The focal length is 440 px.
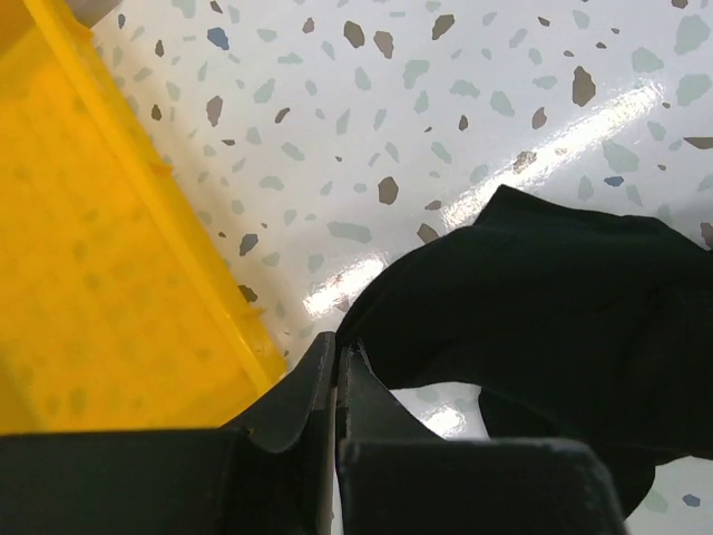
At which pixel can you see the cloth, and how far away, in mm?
[557,301], 264 mm

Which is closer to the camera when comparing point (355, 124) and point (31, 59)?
point (355, 124)

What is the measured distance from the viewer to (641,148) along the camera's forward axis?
10.61 inches

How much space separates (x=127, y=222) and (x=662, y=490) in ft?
1.376

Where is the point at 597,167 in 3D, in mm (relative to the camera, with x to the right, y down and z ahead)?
(149, -66, 275)

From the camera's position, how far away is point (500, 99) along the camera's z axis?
11.19 inches

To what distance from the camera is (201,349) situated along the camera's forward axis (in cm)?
32.8

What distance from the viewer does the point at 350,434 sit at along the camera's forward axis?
0.071 metres

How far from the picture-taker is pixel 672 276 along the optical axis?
255 millimetres

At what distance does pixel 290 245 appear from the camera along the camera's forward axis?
315mm

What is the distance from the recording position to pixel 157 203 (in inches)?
10.58

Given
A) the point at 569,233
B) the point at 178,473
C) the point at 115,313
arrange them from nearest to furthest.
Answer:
the point at 178,473
the point at 569,233
the point at 115,313

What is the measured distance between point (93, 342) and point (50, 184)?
5.22 inches

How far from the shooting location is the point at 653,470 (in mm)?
271

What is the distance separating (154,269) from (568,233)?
29.6 cm

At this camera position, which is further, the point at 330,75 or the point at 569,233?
the point at 330,75

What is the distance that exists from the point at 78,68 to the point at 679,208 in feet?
1.279

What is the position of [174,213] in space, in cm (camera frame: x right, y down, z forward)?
(-12.2, -3.7, 27.9)
